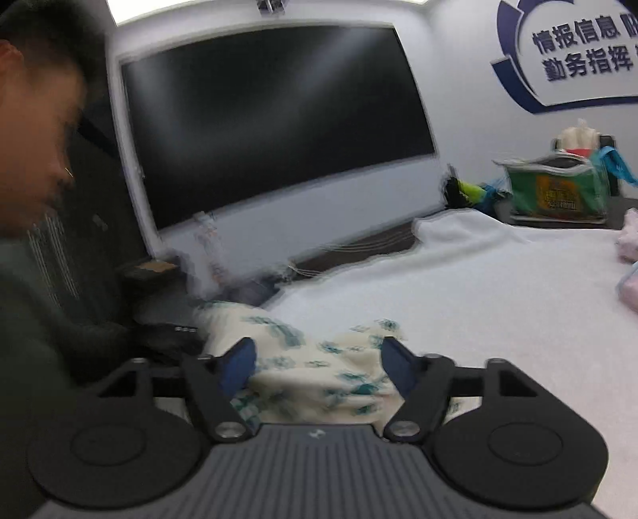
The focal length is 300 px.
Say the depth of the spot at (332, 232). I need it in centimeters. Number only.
227.3
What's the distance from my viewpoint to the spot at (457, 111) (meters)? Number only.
2.466
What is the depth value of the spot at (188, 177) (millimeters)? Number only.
1839
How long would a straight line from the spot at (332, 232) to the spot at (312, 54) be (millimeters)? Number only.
1499
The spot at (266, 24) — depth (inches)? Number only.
70.0
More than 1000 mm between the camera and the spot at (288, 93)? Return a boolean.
True
